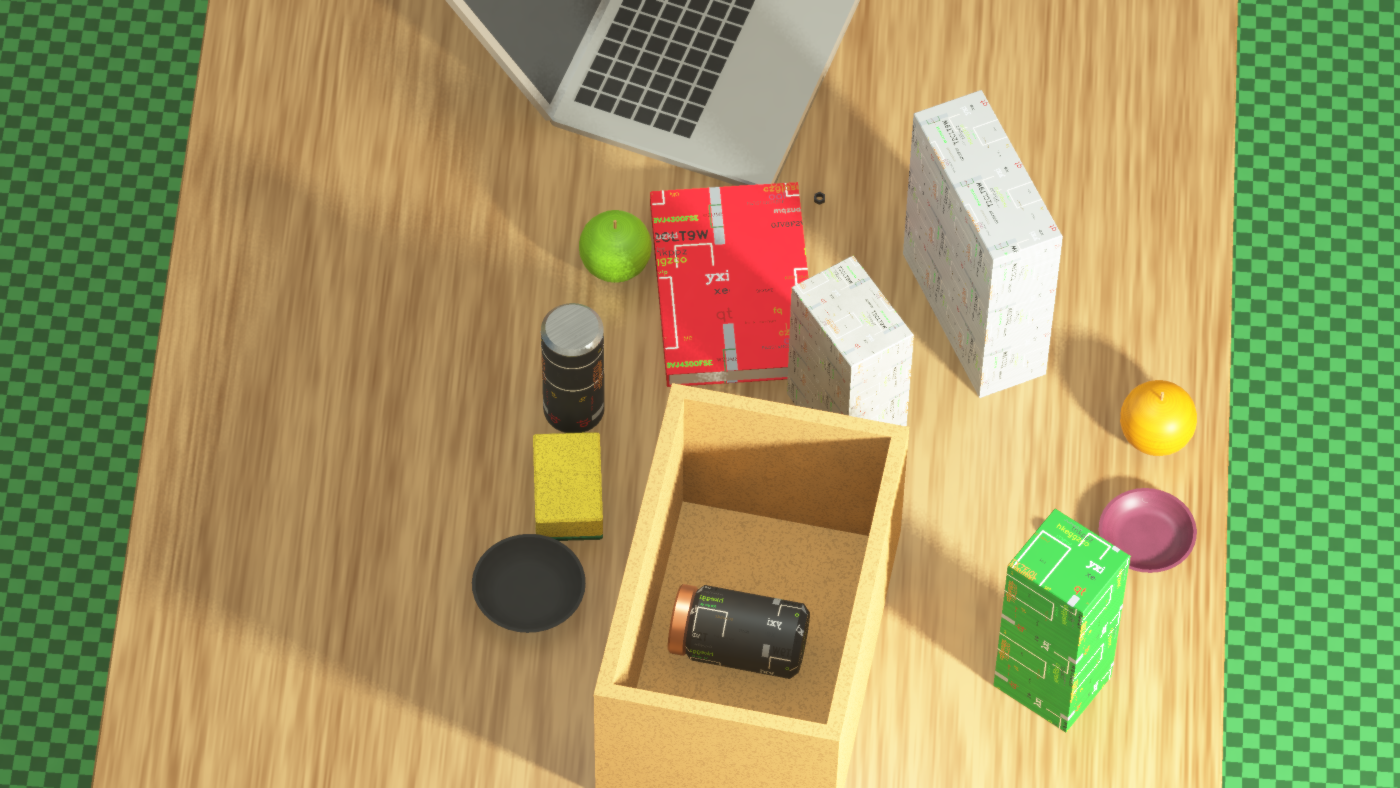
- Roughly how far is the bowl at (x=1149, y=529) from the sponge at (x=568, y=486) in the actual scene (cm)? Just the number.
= 50
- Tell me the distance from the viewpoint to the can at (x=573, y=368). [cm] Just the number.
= 440
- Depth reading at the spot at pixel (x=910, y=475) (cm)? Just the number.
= 448
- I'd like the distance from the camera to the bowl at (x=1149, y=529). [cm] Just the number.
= 445
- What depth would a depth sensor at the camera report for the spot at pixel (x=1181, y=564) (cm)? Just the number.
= 443
